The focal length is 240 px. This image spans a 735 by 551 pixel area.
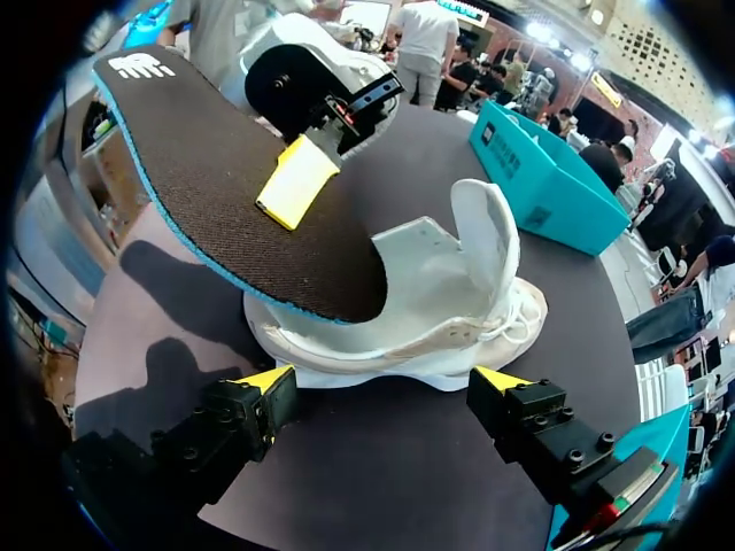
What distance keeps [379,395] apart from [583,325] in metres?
0.352

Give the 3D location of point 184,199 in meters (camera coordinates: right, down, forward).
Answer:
(-0.068, -0.028, 0.058)

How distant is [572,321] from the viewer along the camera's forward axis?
29.3 cm

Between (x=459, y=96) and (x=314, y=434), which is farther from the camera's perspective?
(x=459, y=96)

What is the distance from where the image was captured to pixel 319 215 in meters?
0.121

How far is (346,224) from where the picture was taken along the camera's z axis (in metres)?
0.139

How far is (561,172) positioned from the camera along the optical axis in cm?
26.5

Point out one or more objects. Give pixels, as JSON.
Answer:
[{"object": "shoe", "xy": [442, 303]}]

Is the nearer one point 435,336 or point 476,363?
point 435,336

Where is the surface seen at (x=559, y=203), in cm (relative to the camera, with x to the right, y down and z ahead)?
(29.6, -13.3, 31.4)

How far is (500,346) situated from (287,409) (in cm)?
17.1

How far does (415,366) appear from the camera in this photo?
160 mm

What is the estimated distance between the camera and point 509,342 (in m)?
0.188

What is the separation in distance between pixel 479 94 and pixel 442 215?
335.9 cm

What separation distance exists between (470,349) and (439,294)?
0.174 feet

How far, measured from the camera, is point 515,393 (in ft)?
0.229

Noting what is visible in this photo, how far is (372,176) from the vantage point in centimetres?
36.5

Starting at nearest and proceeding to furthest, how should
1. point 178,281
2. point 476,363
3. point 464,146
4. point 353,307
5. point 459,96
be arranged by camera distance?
point 353,307, point 476,363, point 178,281, point 464,146, point 459,96
